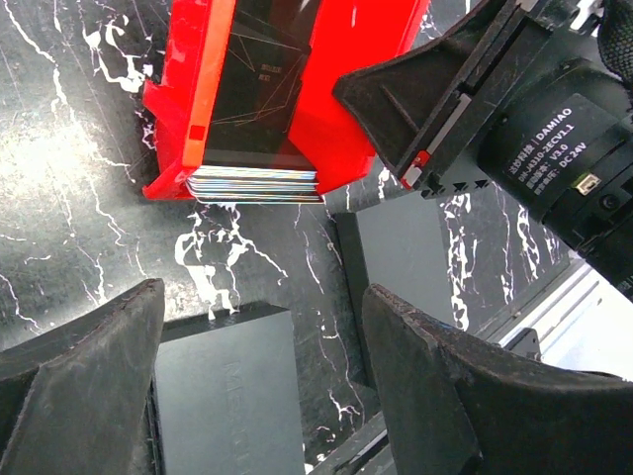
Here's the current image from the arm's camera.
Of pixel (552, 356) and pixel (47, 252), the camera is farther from pixel (552, 356).
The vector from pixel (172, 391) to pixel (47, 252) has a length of 4.2in.
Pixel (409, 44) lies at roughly 9.4in from the camera.
